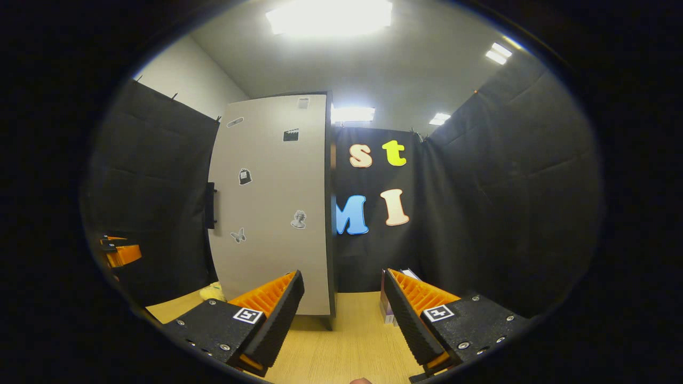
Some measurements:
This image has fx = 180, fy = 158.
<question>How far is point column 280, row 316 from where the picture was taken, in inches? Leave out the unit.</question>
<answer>3.0</answer>
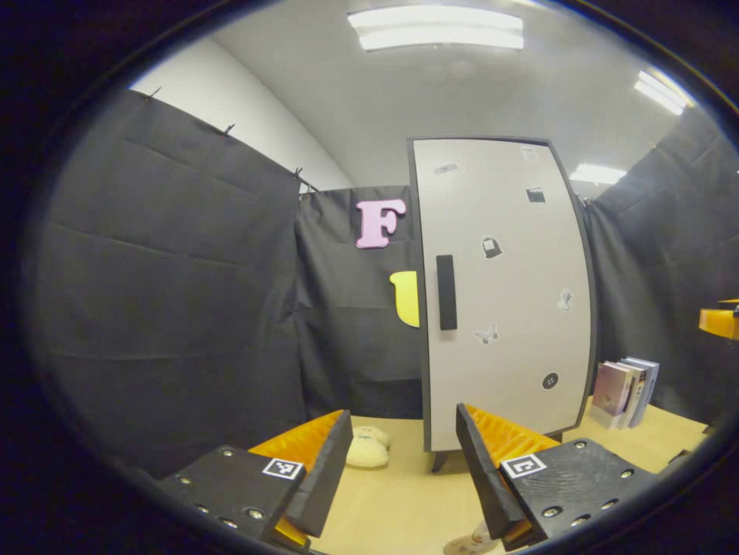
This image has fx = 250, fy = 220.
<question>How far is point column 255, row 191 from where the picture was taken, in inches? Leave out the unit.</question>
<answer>44.3</answer>
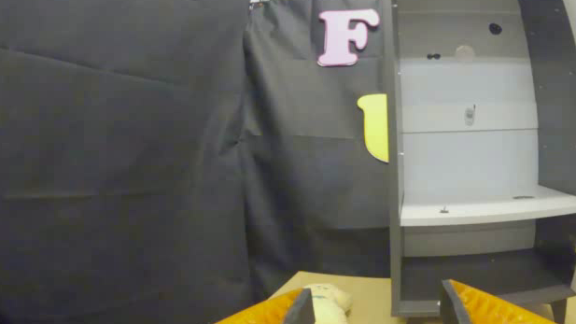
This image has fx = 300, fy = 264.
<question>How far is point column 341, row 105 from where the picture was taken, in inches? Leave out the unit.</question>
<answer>48.6</answer>
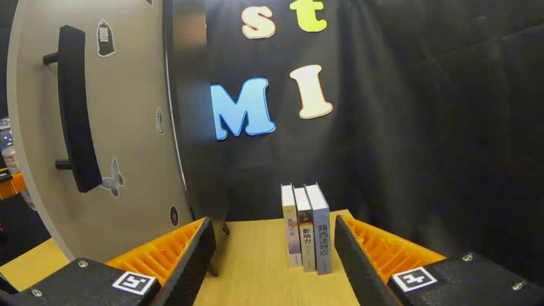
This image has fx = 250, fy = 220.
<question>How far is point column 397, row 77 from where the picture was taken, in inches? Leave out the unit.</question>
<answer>35.2</answer>
